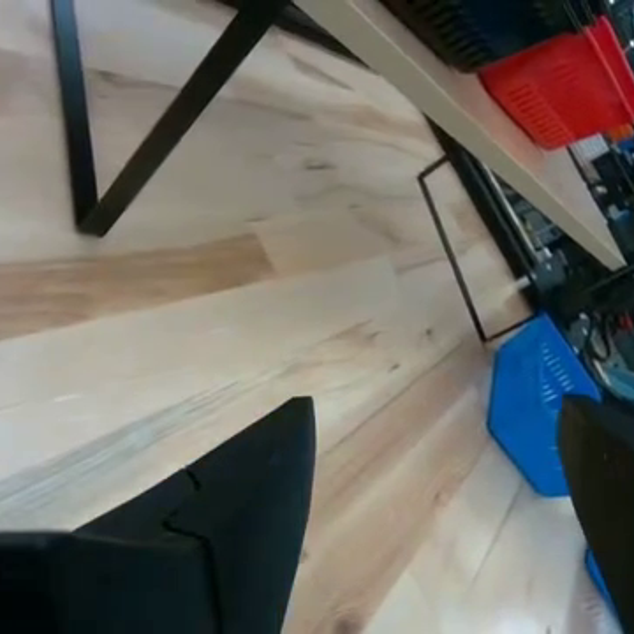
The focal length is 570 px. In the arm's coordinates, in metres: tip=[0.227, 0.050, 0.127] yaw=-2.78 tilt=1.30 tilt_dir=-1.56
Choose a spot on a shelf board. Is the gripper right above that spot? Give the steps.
Shelf board: at (442, 90)
Spot straight below the gripper: (46, 591)
Error right in the image ≈ 0.012 m
Error up in the image ≈ 0.163 m
Image right, in the arm's axes = (cos(yaw), sin(yaw)) = (cos(-2.78), sin(-2.78)) = (-0.935, -0.354)
Image up, in the arm's axes = (-sin(yaw), cos(yaw)) = (0.354, -0.935)
Move = error right · image right + error up · image up = 0.012 · (-0.935, -0.354) + 0.163 · (0.354, -0.935) = (0.046, -0.157) m
New position = tip + move = (0.227, 0.050) + (0.046, -0.157) = (0.273, -0.107) m
Distance to move = √(0.046² + (-0.157)²) = 0.164 m
Lined up (within 0.02 m)? 0.164 ≥ 0.02, so no
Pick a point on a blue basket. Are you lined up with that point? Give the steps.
Blue basket: at (522, 423)
Spot straight below the gripper: (46, 591)
Error right in the image ≈ 0.300 m
Error up in the image ≈ 0.211 m
Image right, in the arm's axes = (cos(yaw), sin(yaw)) = (cos(-2.78), sin(-2.78)) = (-0.935, -0.354)
Image up, in the arm's axes = (-sin(yaw), cos(yaw)) = (0.354, -0.935)
Move = error right · image right + error up · image up = 0.300 · (-0.935, -0.354) + 0.211 · (0.354, -0.935) = (-0.206, -0.303) m
New position = tip + move = (0.227, 0.050) + (-0.206, -0.303) = (0.021, -0.253) m
Distance to move = √((-0.206)² + (-0.303)²) = 0.366 m
Lined up (within 0.02 m)? 0.366 ≥ 0.02, so no
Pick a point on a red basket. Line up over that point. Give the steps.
Red basket: at (564, 88)
Spot straight below the gripper: (46, 591)
Error right in the image ≈ 0.081 m
Error up in the image ≈ 0.239 m
Image right, in the arm's axes = (cos(yaw), sin(yaw)) = (cos(-2.78), sin(-2.78)) = (-0.935, -0.354)
Image up, in the arm's axes = (-sin(yaw), cos(yaw)) = (0.354, -0.935)
Move = error right · image right + error up · image up = 0.081 · (-0.935, -0.354) + 0.239 · (0.354, -0.935) = (0.009, -0.252) m
New position = tip + move = (0.227, 0.050) + (0.009, -0.252) = (0.236, -0.202) m
Distance to move = √(0.009² + (-0.252)²) = 0.252 m
Lined up to begin with (within 0.02 m)? 0.252 ≥ 0.02, so no
